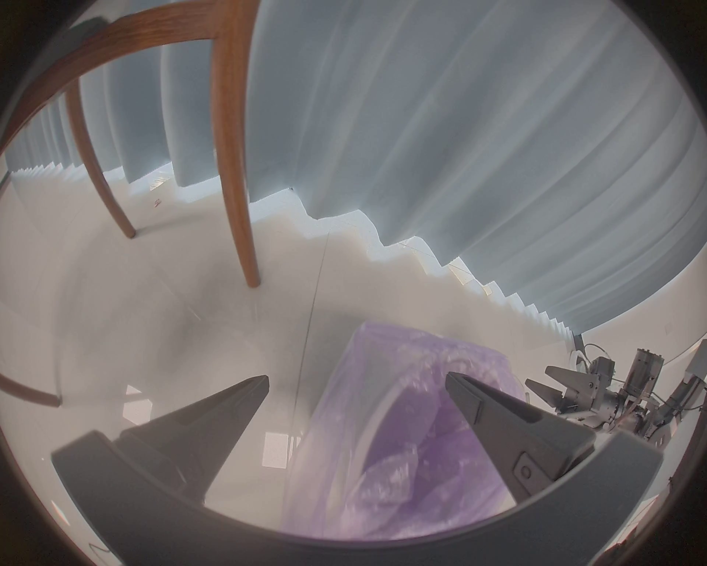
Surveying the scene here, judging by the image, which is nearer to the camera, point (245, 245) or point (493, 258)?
point (245, 245)

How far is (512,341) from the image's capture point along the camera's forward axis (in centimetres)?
59.4

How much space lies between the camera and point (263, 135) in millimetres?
270

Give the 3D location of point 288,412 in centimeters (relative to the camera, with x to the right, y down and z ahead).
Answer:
(-11.2, 22.0, 27.7)

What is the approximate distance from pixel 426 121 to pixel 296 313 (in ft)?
1.487

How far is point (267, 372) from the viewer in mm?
297

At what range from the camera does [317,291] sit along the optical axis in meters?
0.400

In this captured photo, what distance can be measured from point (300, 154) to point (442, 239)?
1.459 feet

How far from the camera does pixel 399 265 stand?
1.733 ft

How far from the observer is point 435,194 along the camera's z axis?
340mm

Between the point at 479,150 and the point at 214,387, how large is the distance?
59.7cm

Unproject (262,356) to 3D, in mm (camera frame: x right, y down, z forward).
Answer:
(-162, 128, 304)

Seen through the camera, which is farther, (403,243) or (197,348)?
(403,243)

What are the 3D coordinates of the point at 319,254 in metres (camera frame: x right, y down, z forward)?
(-0.081, -0.069, 0.442)

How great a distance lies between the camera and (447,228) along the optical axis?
1.634 feet

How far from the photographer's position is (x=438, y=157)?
299 millimetres

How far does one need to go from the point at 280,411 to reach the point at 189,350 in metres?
0.191

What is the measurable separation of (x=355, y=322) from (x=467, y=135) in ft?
1.364

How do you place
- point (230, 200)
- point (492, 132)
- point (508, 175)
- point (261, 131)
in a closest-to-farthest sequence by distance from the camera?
point (230, 200) → point (492, 132) → point (261, 131) → point (508, 175)

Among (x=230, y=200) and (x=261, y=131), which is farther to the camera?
(x=261, y=131)

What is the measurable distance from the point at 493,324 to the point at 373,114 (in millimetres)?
719

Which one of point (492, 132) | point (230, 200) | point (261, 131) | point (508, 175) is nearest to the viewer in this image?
point (230, 200)

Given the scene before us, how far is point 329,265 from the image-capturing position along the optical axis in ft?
1.442
